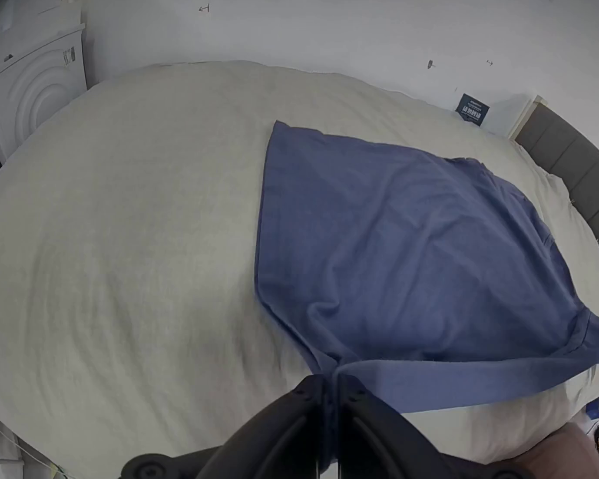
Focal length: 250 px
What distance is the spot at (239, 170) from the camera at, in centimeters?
Roughly 33.2cm.
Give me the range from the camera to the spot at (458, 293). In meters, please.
I'd estimate 0.251m.
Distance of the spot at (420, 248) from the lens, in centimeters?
About 28.1cm from the camera.
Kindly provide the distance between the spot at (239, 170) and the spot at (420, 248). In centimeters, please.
It's about 26.2cm.
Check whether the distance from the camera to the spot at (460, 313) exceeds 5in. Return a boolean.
True
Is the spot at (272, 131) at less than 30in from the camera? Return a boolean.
True
